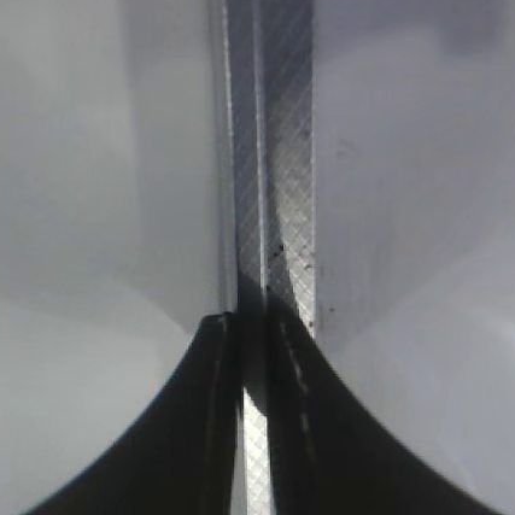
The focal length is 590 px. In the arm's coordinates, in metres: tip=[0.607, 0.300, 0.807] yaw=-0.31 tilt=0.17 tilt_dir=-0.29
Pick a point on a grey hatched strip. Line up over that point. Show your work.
Grey hatched strip: pixel (278, 117)
Where the gripper would land: (247, 346)
Offset right in the picture ≈ 0.004 m
Offset up in the picture ≈ 0.051 m
Picture right, in the arm's axes = (cos(yaw), sin(yaw)) = (cos(-0.31), sin(-0.31)) = (0.952, -0.305)
Picture up, in the arm's axes = (-sin(yaw), cos(yaw)) = (0.305, 0.952)
Move = offset right · picture right + offset up · picture up = 0.004 · (0.952, -0.305) + 0.051 · (0.305, 0.952) = (0.019, 0.047) m
Target = tip + move = (0.607, 0.300) + (0.019, 0.047) = (0.626, 0.347) m
Length of the move = √(0.019² + 0.047²) = 0.051 m
Lined up already (within 0.02 m)? 0.051 ≥ 0.02, so no
